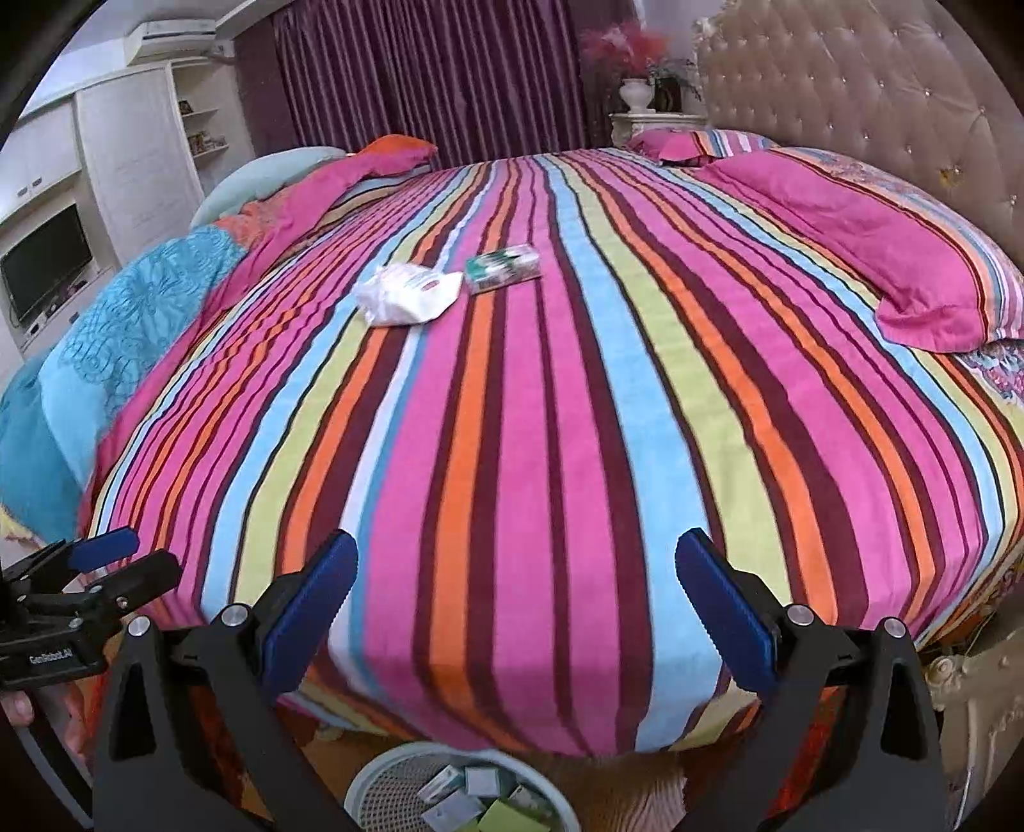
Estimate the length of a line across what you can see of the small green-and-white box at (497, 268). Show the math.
Actual span ≈ 7.2 cm
Edges: (465, 278), (539, 257)
Apparent span = √((539 − 465)² + (278 − 257)²) = 77 px
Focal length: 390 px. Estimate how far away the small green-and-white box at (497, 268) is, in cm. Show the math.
Distance = focal length × actual span ÷ apparent span = 390 × 7.2 ÷ 77 = 36.5 cm
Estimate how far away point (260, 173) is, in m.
0.69
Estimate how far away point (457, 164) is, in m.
2.36
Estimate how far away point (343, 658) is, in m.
0.15
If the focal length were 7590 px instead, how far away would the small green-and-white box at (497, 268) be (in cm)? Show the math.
Distance = focal length × actual span ÷ apparent span = 7590 × 7.2 ÷ 77 = 709.7 cm
